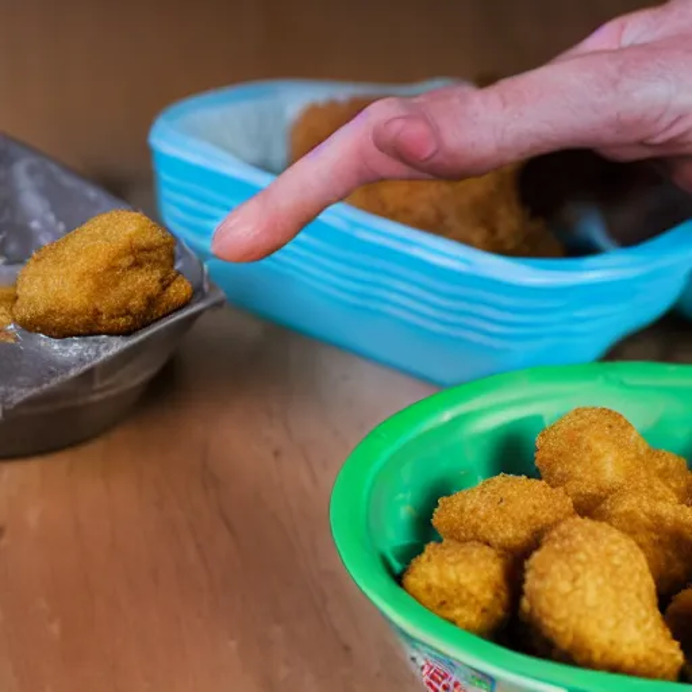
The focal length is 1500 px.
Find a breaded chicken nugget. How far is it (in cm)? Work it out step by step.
Location: (102, 279)
Opposite edges: (15, 304), (173, 258)
Size in the image = sqrt((173 - 15)^2 + (304 - 258)^2) = 165 px
Physical size ≈ 4.2 cm
Distance = focal length * physical size / size in the image = 1500 * 4.2 / 165 = 38.2 cm
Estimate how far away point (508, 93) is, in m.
0.387
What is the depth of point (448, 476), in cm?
35.6
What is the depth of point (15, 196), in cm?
45.8
